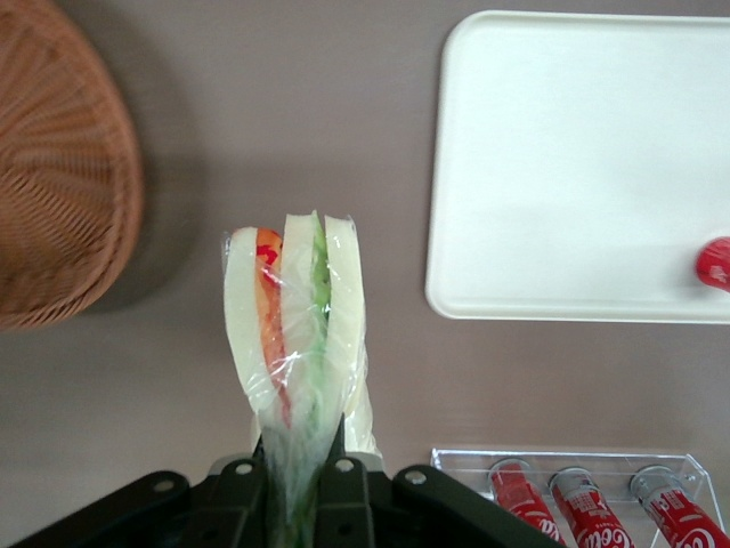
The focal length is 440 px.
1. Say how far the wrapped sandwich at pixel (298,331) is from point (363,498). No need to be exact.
5cm or so.
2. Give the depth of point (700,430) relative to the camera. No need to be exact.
50cm.
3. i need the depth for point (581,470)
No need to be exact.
About 52cm.
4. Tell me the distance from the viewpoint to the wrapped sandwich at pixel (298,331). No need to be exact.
Looks like 14cm.
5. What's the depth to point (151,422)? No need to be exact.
Approximately 49cm.
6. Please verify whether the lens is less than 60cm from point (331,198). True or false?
True.
